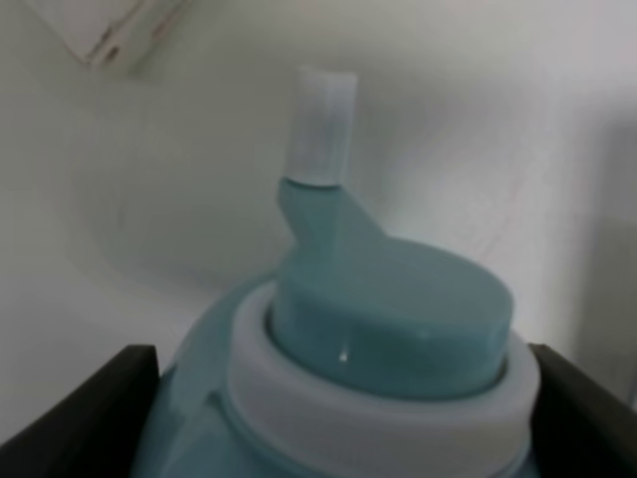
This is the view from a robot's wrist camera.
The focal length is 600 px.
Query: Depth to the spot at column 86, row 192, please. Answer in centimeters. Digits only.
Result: 18.9
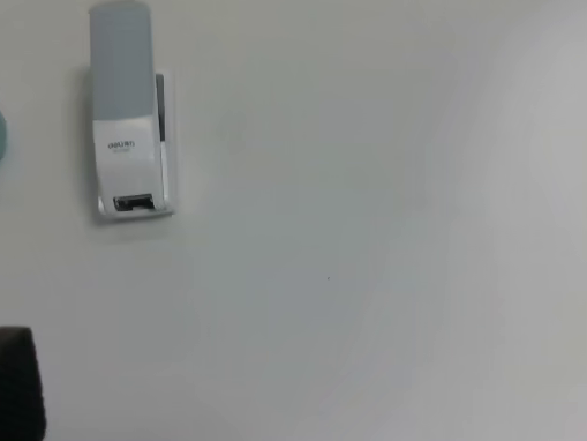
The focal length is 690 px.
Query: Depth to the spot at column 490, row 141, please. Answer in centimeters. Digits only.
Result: 48.1
